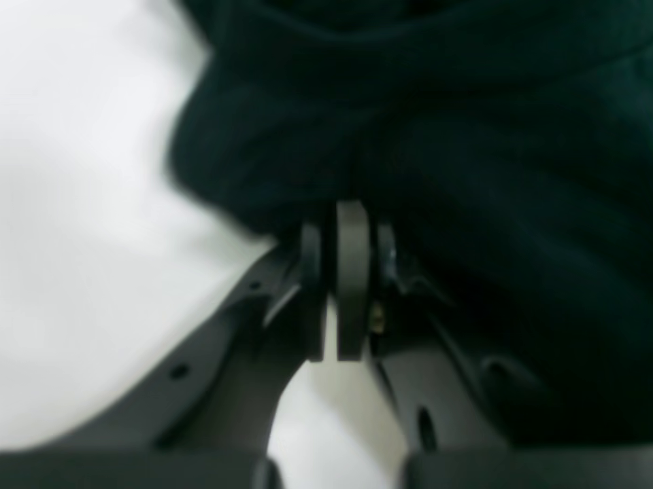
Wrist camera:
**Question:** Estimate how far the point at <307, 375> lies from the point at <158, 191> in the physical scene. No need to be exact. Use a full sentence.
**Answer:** Going straight from the point at <158, 191> to the point at <307, 375> covers 0.09 m.

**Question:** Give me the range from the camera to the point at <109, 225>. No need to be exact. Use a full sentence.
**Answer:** The estimated depth of the point at <109, 225> from the camera is 0.15 m.

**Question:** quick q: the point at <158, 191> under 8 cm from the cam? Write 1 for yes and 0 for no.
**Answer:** 0

